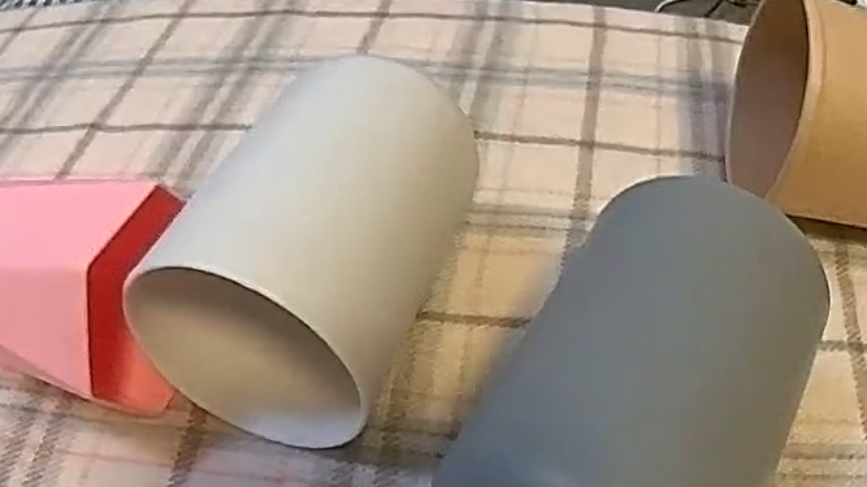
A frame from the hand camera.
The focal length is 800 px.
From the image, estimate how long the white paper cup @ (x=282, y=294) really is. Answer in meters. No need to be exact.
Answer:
0.11 meters
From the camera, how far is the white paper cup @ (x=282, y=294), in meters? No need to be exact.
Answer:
0.17 meters
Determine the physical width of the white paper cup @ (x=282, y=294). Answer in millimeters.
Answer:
64 millimeters
